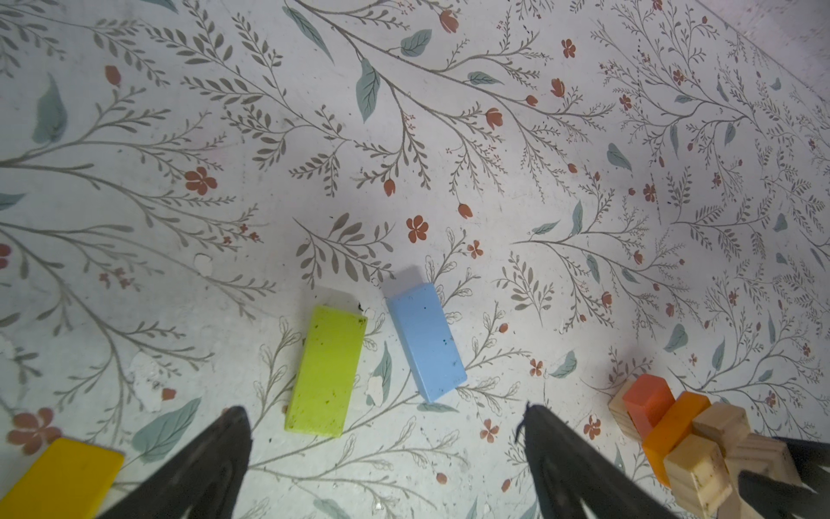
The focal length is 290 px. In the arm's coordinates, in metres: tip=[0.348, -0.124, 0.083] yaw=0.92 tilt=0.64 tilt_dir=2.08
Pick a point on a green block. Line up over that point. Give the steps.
Green block: at (318, 408)
Going straight down, the gripper lands at: (352, 371)
Error right in the image: about -0.017 m
Error up in the image: about -0.016 m
Image right, in the arm's axes = (cos(yaw), sin(yaw)) = (cos(0.92), sin(0.92)) = (0.606, 0.796)
Image up, in the arm's axes = (-sin(yaw), cos(yaw)) = (-0.796, 0.606)
Move = error right * image right + error up * image up = -0.017 * (0.606, 0.796) + (-0.016) * (-0.796, 0.606) = (0.002, -0.023) m
Goal = tip + move = (0.348, -0.124) + (0.002, -0.023) = (0.350, -0.147) m
Length of the move = sqrt(0.002^2 + (-0.023)^2) = 0.023 m
Lined up already (within 0.02 m)? 0.023 >= 0.02, so no
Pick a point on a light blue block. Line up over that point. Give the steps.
Light blue block: at (416, 310)
Going straight down, the gripper lands at: (352, 371)
Error right in the image: about 0.038 m
Error up in the image: about 0.030 m
Image right, in the arm's axes = (cos(yaw), sin(yaw)) = (cos(0.92), sin(0.92)) = (0.606, 0.796)
Image up, in the arm's axes = (-sin(yaw), cos(yaw)) = (-0.796, 0.606)
Move = error right * image right + error up * image up = 0.038 * (0.606, 0.796) + 0.030 * (-0.796, 0.606) = (-0.001, 0.048) m
Goal = tip + move = (0.348, -0.124) + (-0.001, 0.048) = (0.347, -0.076) m
Length of the move = sqrt((-0.001)^2 + 0.048^2) = 0.048 m
Lined up already (within 0.02 m)? 0.048 >= 0.02, so no
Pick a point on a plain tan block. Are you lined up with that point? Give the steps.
Plain tan block: at (722, 424)
Going straight down, the gripper lands at: (352, 371)
Error right in the image: about 0.226 m
Error up in the image: about -0.036 m
Image right, in the arm's axes = (cos(yaw), sin(yaw)) = (cos(0.92), sin(0.92)) = (0.606, 0.796)
Image up, in the arm's axes = (-sin(yaw), cos(yaw)) = (-0.796, 0.606)
Move = error right * image right + error up * image up = 0.226 * (0.606, 0.796) + (-0.036) * (-0.796, 0.606) = (0.166, 0.158) m
Goal = tip + move = (0.348, -0.124) + (0.166, 0.158) = (0.514, 0.034) m
Length of the move = sqrt(0.166^2 + 0.158^2) = 0.229 m
Lined up (within 0.02 m)? 0.229 >= 0.02, so no
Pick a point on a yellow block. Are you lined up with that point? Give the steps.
Yellow block: at (62, 489)
Going straight down, the gripper lands at: (352, 371)
Error right in the image: about -0.121 m
Error up in the image: about -0.036 m
Image right, in the arm's axes = (cos(yaw), sin(yaw)) = (cos(0.92), sin(0.92)) = (0.606, 0.796)
Image up, in the arm's axes = (-sin(yaw), cos(yaw)) = (-0.796, 0.606)
Move = error right * image right + error up * image up = -0.121 * (0.606, 0.796) + (-0.036) * (-0.796, 0.606) = (-0.045, -0.118) m
Goal = tip + move = (0.348, -0.124) + (-0.045, -0.118) = (0.303, -0.242) m
Length of the move = sqrt((-0.045)^2 + (-0.118)^2) = 0.126 m
Lined up (within 0.02 m)? 0.126 >= 0.02, so no
